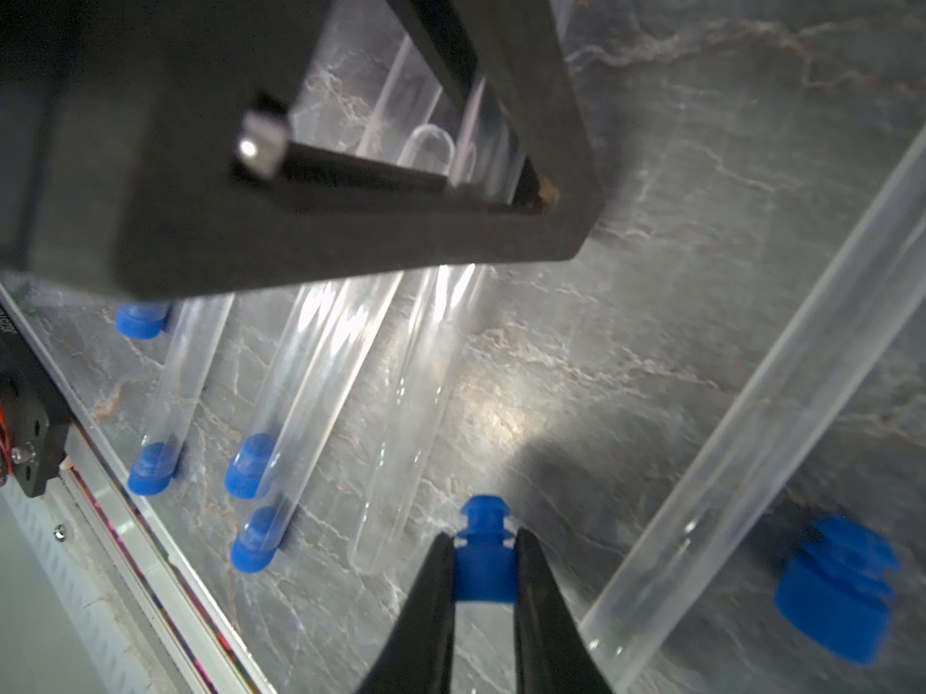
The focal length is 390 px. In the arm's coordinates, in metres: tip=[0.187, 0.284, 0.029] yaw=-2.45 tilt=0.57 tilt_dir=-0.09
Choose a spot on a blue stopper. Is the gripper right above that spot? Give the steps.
Blue stopper: at (482, 570)
Where the gripper would land: (509, 521)
Error right in the picture ≈ 0.004 m
Error up in the picture ≈ 0.005 m, ignoring height (the point only appears below the landing spot because of the viewpoint)
Picture right, in the arm's axes = (cos(yaw), sin(yaw)) = (cos(-2.45), sin(-2.45)) = (-0.770, -0.638)
Picture up, in the arm's axes = (-sin(yaw), cos(yaw)) = (0.638, -0.770)
Move = error right * picture right + error up * picture up = 0.004 * (-0.770, -0.638) + 0.005 * (0.638, -0.770) = (0.000, -0.006) m
New position = tip + move = (0.187, 0.284) + (0.000, -0.006) = (0.187, 0.278) m
Length of the move = sqrt(0.000^2 + (-0.006)^2) = 0.006 m
Lined up (within 0.02 m)? 0.006 < 0.02, so yes
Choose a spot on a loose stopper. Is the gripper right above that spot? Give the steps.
Loose stopper: at (836, 588)
Where the gripper would land: (509, 521)
Error right in the picture ≈ 0.069 m
Error up in the picture ≈ 0.009 m, ignoring height (the point only appears below the landing spot because of the viewpoint)
Picture right, in the arm's axes = (cos(yaw), sin(yaw)) = (cos(-2.45), sin(-2.45)) = (-0.770, -0.638)
Picture up, in the arm's axes = (-sin(yaw), cos(yaw)) = (0.638, -0.770)
Move = error right * picture right + error up * picture up = 0.069 * (-0.770, -0.638) + 0.009 * (0.638, -0.770) = (-0.047, -0.051) m
New position = tip + move = (0.187, 0.284) + (-0.047, -0.051) = (0.140, 0.233) m
Length of the move = sqrt((-0.047)^2 + (-0.051)^2) = 0.069 m
Lined up (within 0.02 m)? 0.069 >= 0.02, so no
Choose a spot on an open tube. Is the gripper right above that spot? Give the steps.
Open tube: at (811, 361)
Where the gripper would land: (509, 521)
Error right in the picture ≈ 0.066 m
Error up in the picture ≈ 0.048 m
Picture right, in the arm's axes = (cos(yaw), sin(yaw)) = (cos(-2.45), sin(-2.45)) = (-0.770, -0.638)
Picture up, in the arm's axes = (-sin(yaw), cos(yaw)) = (0.638, -0.770)
Move = error right * picture right + error up * picture up = 0.066 * (-0.770, -0.638) + 0.048 * (0.638, -0.770) = (-0.020, -0.079) m
New position = tip + move = (0.187, 0.284) + (-0.020, -0.079) = (0.167, 0.205) m
Length of the move = sqrt((-0.020)^2 + (-0.079)^2) = 0.081 m
Lined up (within 0.02 m)? 0.081 >= 0.02, so no
